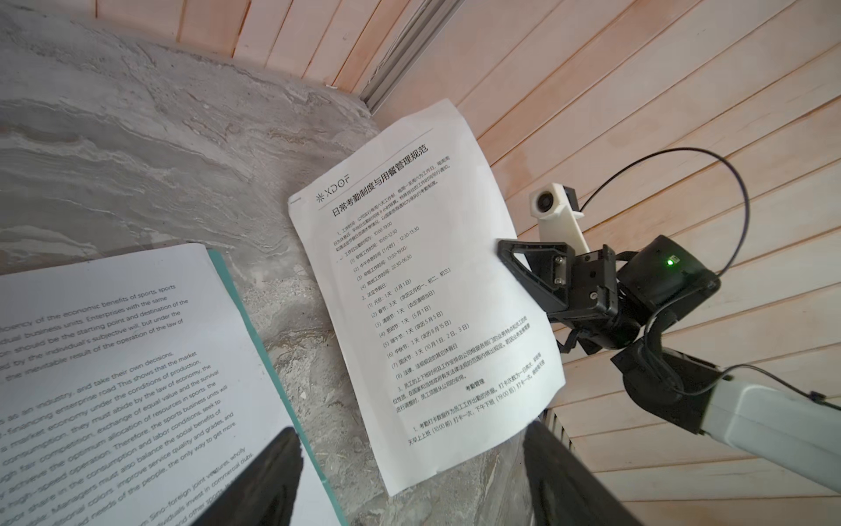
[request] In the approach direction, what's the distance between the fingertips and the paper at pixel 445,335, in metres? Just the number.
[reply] 0.154
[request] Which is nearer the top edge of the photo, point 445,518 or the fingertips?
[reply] the fingertips
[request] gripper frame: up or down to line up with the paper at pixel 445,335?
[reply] down
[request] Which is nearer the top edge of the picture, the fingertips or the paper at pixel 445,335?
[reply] the paper at pixel 445,335
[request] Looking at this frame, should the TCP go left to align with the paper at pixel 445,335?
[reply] no
